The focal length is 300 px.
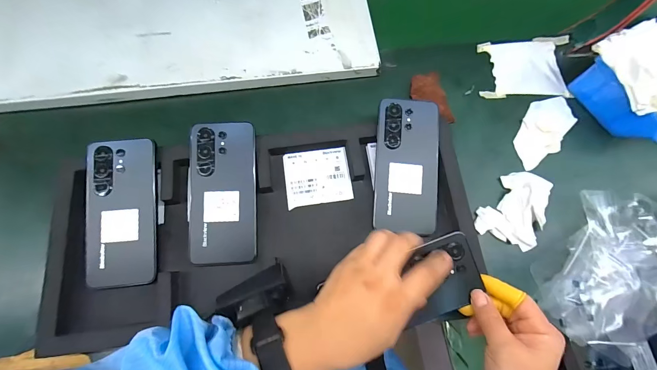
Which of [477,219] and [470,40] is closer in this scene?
[477,219]

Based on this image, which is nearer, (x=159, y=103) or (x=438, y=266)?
(x=438, y=266)

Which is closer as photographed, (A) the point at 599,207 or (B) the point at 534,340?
(B) the point at 534,340

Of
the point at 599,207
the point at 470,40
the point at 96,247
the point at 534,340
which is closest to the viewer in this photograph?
the point at 534,340

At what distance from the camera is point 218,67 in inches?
16.99

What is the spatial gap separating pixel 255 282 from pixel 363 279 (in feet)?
0.345

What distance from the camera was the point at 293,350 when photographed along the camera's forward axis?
252 mm

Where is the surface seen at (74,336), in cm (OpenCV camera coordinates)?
(-27.2, 16.2, 32.5)

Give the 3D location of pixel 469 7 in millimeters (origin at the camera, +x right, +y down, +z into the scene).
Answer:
(397, -502, 856)

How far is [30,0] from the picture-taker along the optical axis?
46.6 centimetres

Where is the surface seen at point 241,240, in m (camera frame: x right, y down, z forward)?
(-0.102, 0.065, 0.356)

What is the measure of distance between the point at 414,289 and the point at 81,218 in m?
0.374

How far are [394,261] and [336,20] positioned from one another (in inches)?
14.69

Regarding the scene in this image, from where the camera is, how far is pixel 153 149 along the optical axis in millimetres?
366

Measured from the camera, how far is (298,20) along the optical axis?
462mm

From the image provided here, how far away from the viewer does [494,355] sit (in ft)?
0.929

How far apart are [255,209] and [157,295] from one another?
0.138 metres

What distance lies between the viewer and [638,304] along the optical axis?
35.6 centimetres

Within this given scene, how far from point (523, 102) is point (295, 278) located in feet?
1.341

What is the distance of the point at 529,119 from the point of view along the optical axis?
43.4cm

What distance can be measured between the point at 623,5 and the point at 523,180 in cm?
28.1

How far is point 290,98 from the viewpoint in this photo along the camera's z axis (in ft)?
1.435

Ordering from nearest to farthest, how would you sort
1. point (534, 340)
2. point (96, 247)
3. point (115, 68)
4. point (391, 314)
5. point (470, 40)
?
point (391, 314) < point (534, 340) < point (96, 247) < point (115, 68) < point (470, 40)
